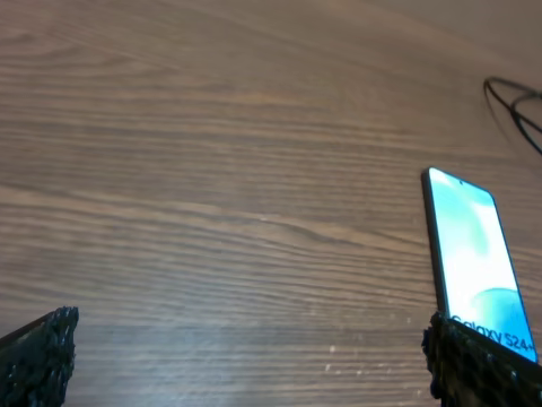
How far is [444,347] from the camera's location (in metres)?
0.10

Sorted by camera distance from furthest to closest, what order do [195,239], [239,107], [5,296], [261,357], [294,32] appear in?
[294,32] → [239,107] → [195,239] → [261,357] → [5,296]

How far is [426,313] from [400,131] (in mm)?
183

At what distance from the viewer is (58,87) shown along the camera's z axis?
0.23 meters

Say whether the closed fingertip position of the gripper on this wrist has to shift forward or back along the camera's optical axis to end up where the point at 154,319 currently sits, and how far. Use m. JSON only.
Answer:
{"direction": "forward", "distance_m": 0.086}

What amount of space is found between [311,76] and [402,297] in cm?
21.7

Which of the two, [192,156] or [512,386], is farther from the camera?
[192,156]

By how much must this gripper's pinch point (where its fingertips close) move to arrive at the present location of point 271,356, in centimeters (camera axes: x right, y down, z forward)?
(0.4, 4.7, 9.9)

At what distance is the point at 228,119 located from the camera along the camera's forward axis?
10.88 inches

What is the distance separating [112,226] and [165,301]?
51mm

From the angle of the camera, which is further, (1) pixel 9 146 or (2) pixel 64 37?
(2) pixel 64 37

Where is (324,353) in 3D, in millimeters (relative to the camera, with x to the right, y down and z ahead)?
(30, 85, 208)

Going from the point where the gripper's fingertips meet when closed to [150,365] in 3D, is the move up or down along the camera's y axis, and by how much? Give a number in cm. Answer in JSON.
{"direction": "down", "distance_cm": 4.2}

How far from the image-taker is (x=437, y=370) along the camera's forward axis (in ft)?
0.32

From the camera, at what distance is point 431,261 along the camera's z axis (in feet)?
0.93

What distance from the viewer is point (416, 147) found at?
35.8 centimetres

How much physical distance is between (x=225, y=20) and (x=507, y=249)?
1.060 ft

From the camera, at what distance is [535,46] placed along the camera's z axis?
2.001ft

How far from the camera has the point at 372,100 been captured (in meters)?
0.37

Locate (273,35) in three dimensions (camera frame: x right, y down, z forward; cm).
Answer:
(0.2, -16.7, 36.5)

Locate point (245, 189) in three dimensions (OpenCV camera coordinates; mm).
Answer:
(-17, -9, 247)

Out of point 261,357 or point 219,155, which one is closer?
point 261,357

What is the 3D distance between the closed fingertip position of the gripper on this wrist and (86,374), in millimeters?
107

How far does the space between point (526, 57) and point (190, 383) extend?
2.393ft

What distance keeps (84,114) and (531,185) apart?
44.6cm

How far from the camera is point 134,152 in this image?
22.8cm

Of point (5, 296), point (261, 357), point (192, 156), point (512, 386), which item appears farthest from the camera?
point (192, 156)
